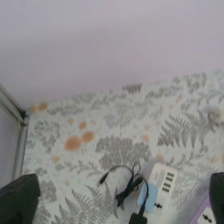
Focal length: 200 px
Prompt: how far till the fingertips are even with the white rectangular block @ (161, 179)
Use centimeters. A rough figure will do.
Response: 23 cm

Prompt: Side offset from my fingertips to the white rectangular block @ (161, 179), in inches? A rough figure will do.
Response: 3 in right

